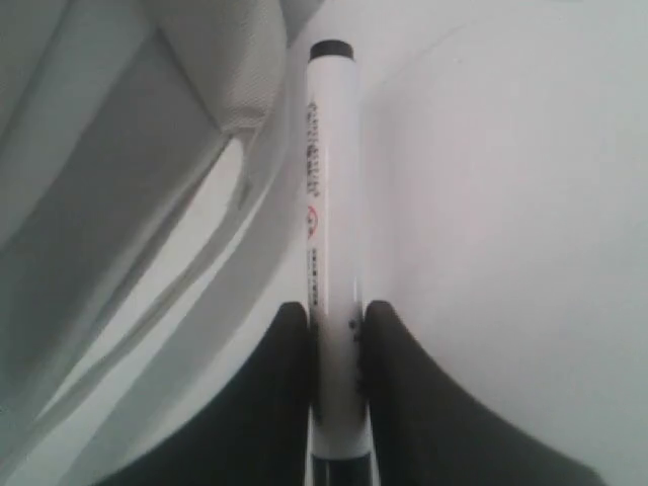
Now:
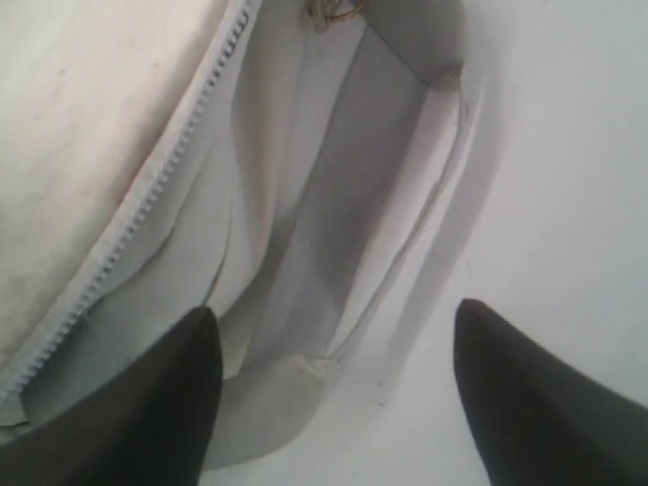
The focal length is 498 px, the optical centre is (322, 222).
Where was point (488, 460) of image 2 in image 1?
on the gripper
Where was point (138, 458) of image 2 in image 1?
on the gripper
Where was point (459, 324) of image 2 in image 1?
on the gripper
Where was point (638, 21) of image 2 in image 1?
[513, 114]
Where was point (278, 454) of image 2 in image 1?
out of view
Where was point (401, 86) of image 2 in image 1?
[193, 109]
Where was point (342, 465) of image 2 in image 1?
out of view
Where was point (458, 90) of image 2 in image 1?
[269, 138]
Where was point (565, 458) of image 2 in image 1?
on the gripper
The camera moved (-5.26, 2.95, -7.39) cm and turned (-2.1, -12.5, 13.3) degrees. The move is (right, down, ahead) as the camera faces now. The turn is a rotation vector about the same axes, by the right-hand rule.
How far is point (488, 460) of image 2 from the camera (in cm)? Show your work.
Same point in image 1: it moves with the camera, so can't triangulate
Depth by eye ≈ 10.1 cm
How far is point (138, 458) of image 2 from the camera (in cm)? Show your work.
Same point in image 1: it moves with the camera, so can't triangulate
Depth by eye ≈ 7.5 cm
